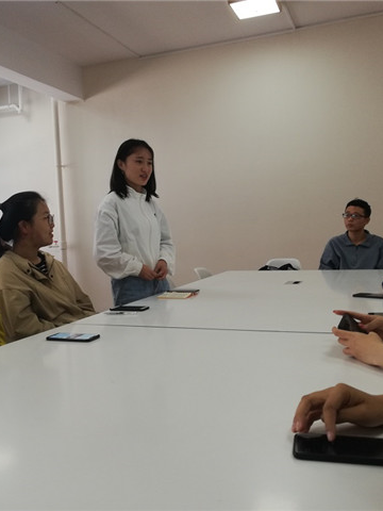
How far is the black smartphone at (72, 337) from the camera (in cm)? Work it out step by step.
Edges: (47, 336), (99, 338)
True size across the view ≈ 17.1 cm
Size in the image = √((99 − 47)² + (338 − 336)²) = 52 px
Focal length ≈ 530 px
Distance = focal length × true size / size in the image = 530 × 17.1 / 52 = 174.3 cm
